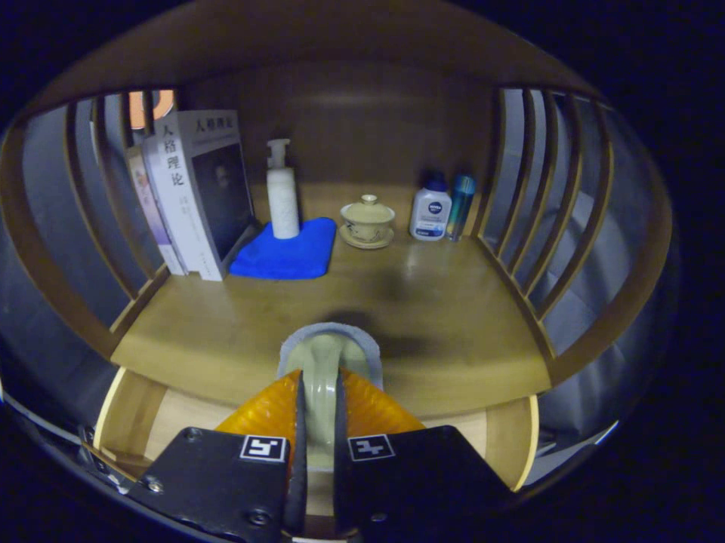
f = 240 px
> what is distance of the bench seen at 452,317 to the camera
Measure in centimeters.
26.3 centimetres
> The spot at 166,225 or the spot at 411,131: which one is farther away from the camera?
the spot at 411,131
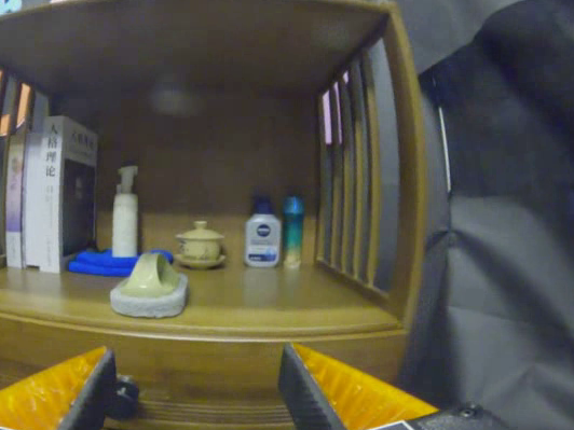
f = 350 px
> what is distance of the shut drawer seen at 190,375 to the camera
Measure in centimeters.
27.0 centimetres
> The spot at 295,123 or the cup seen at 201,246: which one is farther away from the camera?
the spot at 295,123
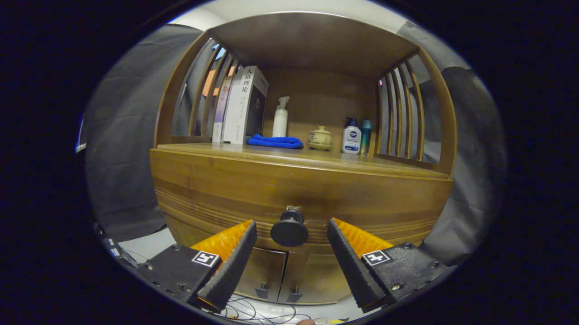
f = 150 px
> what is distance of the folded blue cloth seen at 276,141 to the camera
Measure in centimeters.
50.1 centimetres
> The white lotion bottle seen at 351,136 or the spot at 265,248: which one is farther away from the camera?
the white lotion bottle seen at 351,136
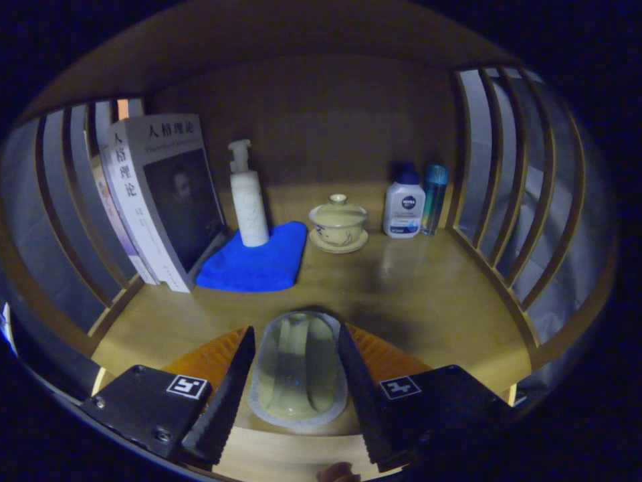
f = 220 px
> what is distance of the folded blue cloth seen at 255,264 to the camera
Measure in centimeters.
26.9 centimetres
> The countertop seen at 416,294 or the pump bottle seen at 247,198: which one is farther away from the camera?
the pump bottle
